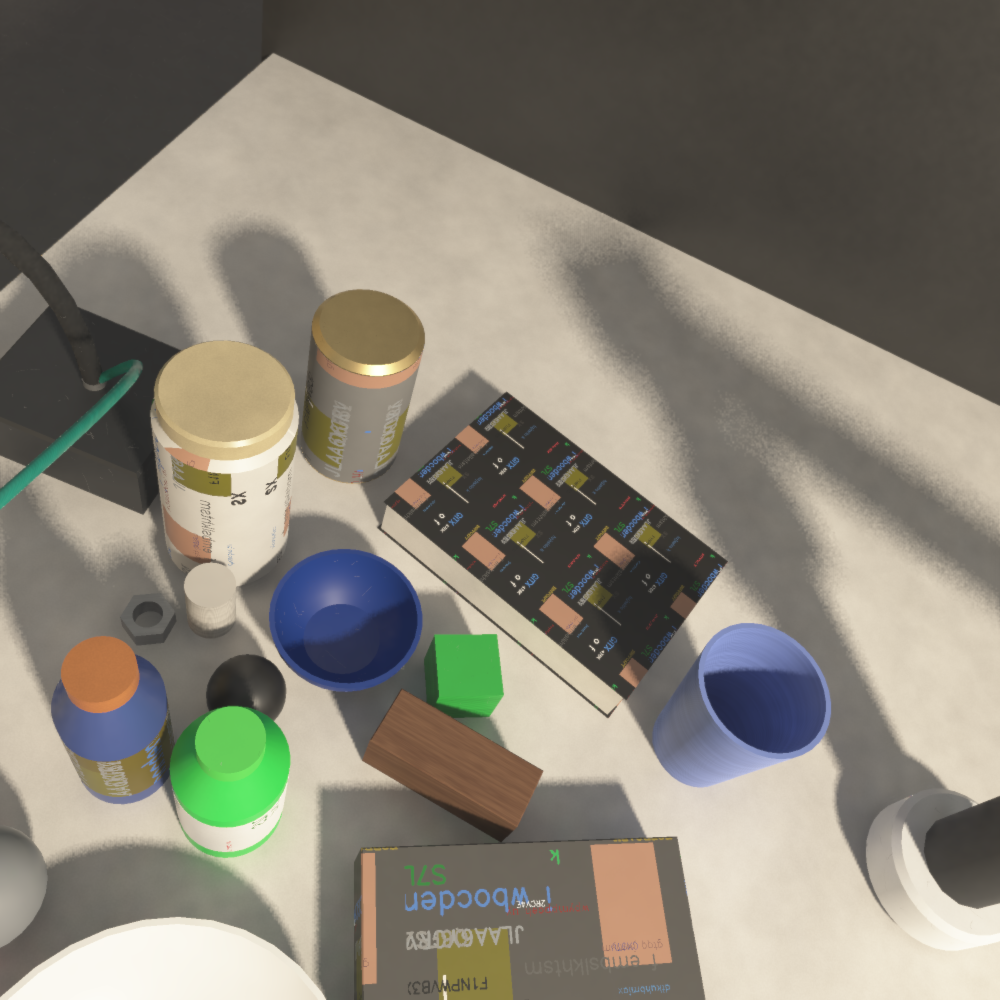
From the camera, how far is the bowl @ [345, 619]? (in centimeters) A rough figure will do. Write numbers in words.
Fifty-seven centimetres.
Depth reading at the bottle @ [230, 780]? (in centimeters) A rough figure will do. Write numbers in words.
Forty-one centimetres.
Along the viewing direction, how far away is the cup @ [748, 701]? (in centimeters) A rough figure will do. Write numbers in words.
Fifty-seven centimetres.
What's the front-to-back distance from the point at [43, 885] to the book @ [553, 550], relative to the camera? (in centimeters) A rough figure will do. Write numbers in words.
Sixteen centimetres.
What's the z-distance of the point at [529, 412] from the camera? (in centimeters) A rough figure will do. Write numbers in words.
Sixty-five centimetres.
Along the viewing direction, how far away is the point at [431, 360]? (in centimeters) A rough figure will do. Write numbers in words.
Seventy centimetres.
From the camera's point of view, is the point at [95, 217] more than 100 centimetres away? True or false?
False.
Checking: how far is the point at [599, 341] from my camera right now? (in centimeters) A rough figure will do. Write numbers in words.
Seventy-five centimetres.
